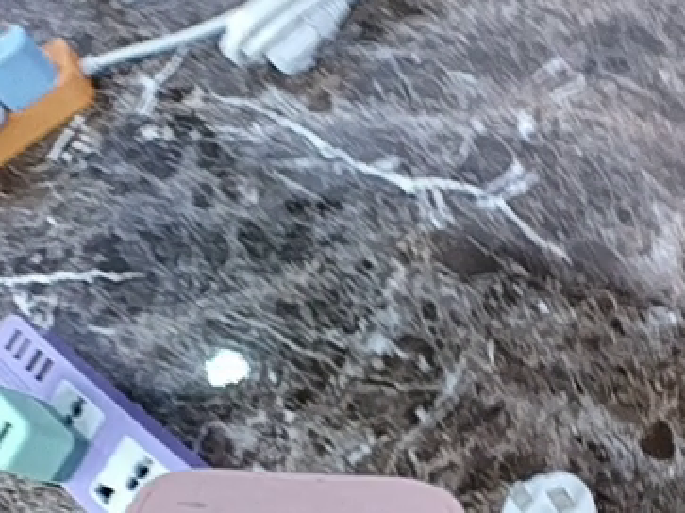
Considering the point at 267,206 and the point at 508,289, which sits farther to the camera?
the point at 267,206

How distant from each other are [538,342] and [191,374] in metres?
0.167

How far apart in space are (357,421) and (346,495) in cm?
20.5

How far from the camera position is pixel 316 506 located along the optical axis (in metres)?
0.077

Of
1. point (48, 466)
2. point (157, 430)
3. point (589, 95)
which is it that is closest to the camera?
point (48, 466)

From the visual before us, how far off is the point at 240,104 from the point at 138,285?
12.4 centimetres

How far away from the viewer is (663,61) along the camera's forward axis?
0.321 meters

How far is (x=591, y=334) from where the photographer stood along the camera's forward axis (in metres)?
0.272

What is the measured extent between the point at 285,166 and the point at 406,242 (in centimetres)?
8.3

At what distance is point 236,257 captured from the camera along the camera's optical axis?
0.332 meters

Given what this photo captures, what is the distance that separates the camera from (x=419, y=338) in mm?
290

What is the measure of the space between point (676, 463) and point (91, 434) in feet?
0.855

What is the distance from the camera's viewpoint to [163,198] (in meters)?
0.363

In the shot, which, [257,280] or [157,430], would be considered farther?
[257,280]

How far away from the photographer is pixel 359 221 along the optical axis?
0.324m

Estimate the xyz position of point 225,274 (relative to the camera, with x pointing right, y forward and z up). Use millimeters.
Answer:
(-60, 330, -9)

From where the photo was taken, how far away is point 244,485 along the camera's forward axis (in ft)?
0.263

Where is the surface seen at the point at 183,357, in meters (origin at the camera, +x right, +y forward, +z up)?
(-0.079, 0.315, -0.050)

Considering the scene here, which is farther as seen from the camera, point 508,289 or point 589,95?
point 589,95

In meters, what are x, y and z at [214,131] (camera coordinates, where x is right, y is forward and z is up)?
(-0.075, 0.374, 0.075)

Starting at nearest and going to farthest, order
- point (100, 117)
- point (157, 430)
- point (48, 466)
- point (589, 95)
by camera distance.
point (48, 466)
point (157, 430)
point (589, 95)
point (100, 117)

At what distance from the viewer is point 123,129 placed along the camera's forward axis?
0.396 meters
